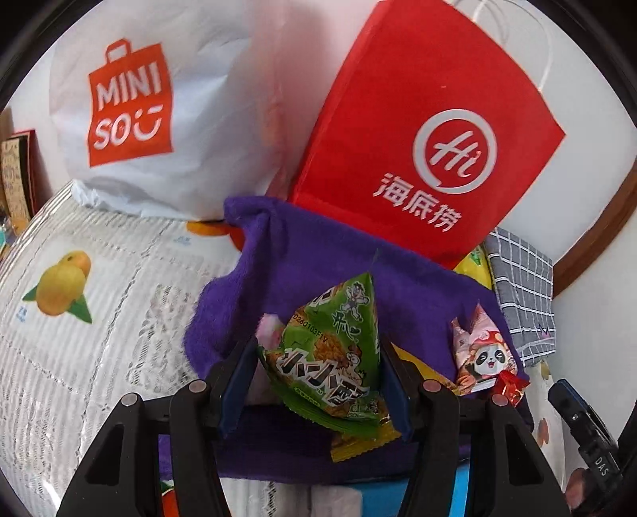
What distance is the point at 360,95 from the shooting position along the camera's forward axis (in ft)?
0.466

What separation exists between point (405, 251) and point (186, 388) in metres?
0.237

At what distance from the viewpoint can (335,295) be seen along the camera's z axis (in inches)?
3.94

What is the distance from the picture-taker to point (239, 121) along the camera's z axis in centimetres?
14.2

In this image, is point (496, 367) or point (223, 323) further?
point (496, 367)

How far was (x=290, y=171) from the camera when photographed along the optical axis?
0.947 feet

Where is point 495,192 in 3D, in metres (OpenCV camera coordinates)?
(0.186, -0.086, 0.188)

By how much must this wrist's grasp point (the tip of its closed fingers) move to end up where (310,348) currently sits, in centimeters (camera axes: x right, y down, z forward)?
(-0.1, -0.3, -2.8)

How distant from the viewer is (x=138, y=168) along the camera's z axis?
5.45 inches

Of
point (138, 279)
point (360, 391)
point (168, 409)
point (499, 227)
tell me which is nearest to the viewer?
point (168, 409)

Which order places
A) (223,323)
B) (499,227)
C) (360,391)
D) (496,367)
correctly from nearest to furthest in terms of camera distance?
(360,391)
(223,323)
(496,367)
(499,227)

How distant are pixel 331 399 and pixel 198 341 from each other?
7.3 cm

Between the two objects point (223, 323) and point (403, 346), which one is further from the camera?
point (403, 346)

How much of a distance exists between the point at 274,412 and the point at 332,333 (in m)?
0.074

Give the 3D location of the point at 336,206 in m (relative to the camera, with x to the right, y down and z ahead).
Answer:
(0.021, -0.066, 0.225)

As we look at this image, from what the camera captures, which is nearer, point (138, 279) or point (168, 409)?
point (168, 409)

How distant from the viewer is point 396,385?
0.253ft

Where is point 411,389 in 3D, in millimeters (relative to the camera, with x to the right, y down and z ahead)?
(33, 38, 72)

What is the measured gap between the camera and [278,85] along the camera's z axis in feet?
0.547

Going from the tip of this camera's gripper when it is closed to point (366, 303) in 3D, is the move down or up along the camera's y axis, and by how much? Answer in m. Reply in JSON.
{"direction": "up", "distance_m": 0.024}

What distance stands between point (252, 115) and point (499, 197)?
24.7 cm

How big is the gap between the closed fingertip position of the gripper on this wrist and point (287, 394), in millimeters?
37

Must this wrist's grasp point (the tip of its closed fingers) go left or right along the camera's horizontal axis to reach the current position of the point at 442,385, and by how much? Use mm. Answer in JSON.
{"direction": "right", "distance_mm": 45}

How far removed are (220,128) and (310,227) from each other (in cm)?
12.0

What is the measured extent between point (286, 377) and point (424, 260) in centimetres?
21.4

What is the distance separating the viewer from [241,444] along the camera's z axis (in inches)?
4.37

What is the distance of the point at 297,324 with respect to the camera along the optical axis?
0.112 m
